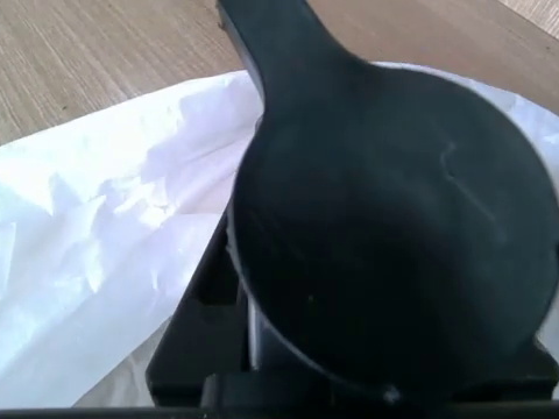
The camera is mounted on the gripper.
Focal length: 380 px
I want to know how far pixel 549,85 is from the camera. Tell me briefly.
Estimated at 23.6 centimeters.

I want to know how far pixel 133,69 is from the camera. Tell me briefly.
Pixel 133,69 sits about 24.1 centimeters away.

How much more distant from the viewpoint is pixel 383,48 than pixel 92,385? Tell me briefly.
The gap is 10.3 centimeters.

